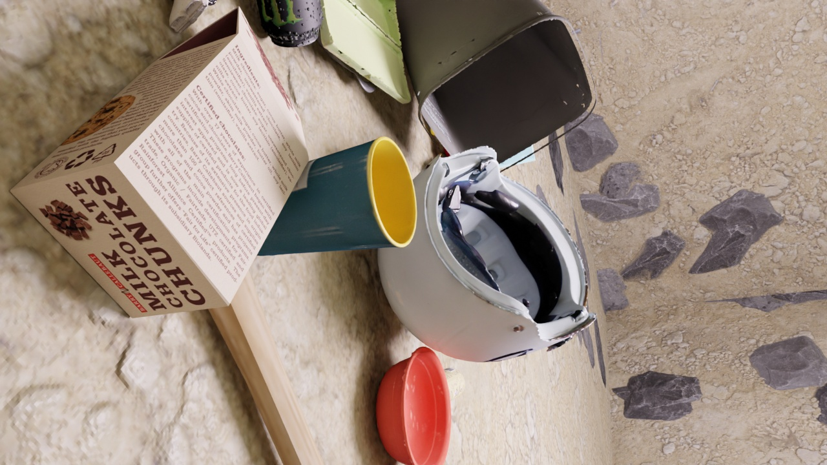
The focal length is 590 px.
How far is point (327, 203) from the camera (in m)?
0.40
